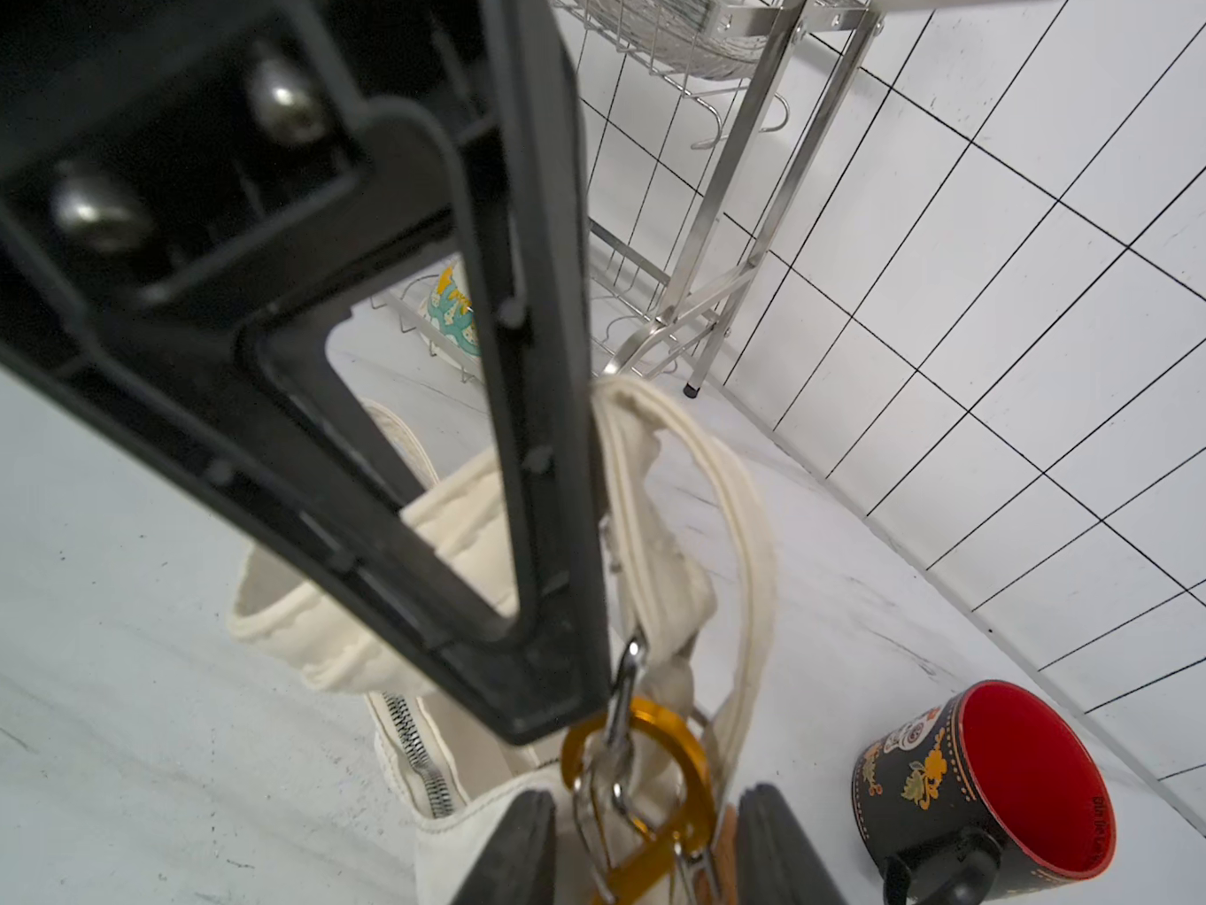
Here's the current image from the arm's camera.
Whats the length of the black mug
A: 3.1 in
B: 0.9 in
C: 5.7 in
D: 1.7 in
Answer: C
